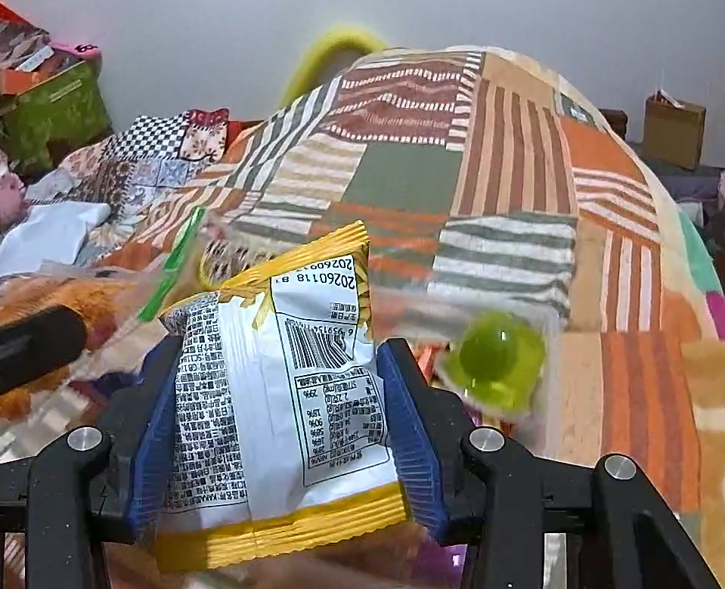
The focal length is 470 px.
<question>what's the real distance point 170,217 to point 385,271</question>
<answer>It's about 0.256 m.</answer>
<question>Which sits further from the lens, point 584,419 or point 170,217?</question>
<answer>Point 170,217 is the more distant one.</answer>
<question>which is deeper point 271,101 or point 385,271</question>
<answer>The farther one is point 271,101.</answer>
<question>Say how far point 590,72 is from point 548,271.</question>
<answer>Estimated: 1.338 m.</answer>
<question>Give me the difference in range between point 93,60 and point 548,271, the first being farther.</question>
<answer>Roughly 1.040 m.</answer>
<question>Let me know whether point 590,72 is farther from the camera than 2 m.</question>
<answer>No</answer>
